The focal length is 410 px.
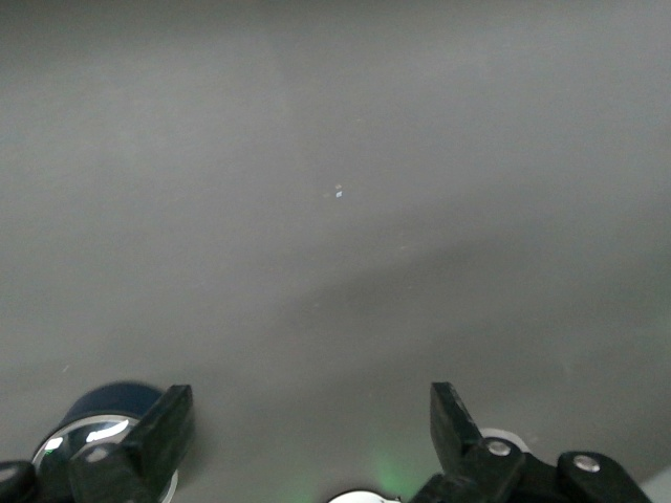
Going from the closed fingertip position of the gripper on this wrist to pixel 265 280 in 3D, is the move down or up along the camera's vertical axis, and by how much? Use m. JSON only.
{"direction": "up", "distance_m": 0.027}

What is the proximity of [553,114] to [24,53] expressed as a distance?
0.706 m

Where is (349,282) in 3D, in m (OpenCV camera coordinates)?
(0.016, 0.040, 0.611)

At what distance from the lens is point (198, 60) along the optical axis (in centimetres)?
50.3

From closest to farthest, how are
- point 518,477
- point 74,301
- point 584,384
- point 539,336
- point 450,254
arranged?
1. point 518,477
2. point 74,301
3. point 450,254
4. point 539,336
5. point 584,384

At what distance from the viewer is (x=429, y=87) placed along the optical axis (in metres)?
0.569

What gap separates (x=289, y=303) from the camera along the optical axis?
1.965 ft

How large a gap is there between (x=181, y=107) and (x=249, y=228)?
0.176 meters

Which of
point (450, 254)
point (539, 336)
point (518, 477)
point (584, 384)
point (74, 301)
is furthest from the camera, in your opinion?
point (584, 384)

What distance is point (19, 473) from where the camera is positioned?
9.7 centimetres

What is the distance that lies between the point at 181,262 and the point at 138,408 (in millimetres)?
200

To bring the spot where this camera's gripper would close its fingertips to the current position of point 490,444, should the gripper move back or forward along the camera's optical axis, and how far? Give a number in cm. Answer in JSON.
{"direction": "back", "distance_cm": 5.9}

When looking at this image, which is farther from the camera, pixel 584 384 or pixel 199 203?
pixel 584 384

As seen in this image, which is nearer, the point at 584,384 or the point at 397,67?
the point at 397,67

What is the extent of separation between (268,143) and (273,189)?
0.061 meters

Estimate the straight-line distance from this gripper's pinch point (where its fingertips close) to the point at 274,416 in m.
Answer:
0.515

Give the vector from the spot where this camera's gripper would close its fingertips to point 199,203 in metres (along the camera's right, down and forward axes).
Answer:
(-0.176, -0.132, 0.379)

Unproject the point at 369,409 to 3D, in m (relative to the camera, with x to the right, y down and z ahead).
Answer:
(0.050, 0.252, 0.667)

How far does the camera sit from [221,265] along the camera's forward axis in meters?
0.567

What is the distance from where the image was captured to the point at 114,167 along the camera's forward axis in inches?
20.12

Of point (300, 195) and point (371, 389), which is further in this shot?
point (371, 389)

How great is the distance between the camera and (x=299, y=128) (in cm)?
54.7

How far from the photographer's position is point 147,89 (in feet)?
1.639

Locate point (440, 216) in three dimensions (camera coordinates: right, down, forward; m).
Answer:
(0.155, -0.060, 0.617)

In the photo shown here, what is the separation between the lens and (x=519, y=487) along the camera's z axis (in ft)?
0.324

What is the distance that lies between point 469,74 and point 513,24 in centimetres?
9.4

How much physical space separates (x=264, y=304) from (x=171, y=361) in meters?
0.156
